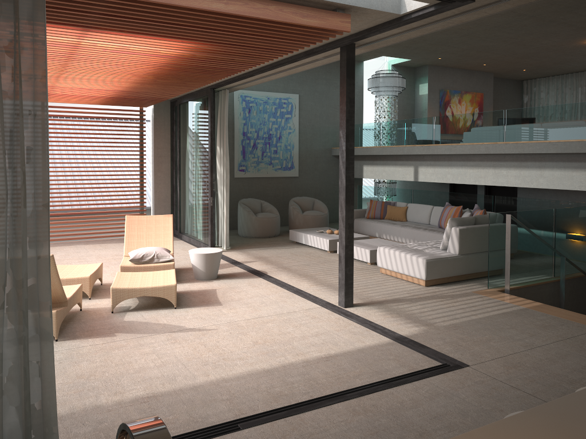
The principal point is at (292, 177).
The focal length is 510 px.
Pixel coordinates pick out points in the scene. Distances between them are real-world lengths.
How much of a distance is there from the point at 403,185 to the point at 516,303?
792 cm

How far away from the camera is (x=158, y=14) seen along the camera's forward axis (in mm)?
3864

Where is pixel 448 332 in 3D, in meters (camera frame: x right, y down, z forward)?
(1.50, 1.50, 4.85)

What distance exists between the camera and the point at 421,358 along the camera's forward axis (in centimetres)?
427

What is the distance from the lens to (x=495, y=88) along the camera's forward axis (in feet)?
52.9

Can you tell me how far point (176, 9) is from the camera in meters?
3.71

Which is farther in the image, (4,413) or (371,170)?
(371,170)

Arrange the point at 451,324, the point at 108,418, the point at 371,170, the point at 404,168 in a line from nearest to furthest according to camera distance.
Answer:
1. the point at 108,418
2. the point at 451,324
3. the point at 404,168
4. the point at 371,170

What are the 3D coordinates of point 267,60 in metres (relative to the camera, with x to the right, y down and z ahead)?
(-0.29, -1.31, 5.69)

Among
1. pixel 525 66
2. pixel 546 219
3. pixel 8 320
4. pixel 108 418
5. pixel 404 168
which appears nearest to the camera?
pixel 8 320

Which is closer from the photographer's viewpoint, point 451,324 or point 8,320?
point 8,320

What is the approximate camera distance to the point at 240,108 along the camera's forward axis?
11.8 metres

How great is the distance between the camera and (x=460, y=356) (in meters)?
4.26

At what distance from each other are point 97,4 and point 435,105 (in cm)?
1189

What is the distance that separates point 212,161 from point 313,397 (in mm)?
5881

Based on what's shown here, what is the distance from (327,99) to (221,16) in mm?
9308

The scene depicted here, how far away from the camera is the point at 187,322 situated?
5.19 meters

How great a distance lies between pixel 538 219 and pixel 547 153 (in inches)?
67.8

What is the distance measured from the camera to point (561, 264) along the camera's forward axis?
275 inches

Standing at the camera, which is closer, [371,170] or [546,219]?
[546,219]

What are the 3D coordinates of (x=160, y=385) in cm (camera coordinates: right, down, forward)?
(-98, 155, 375)

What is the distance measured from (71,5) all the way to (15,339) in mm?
2395

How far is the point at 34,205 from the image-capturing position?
96.0 inches
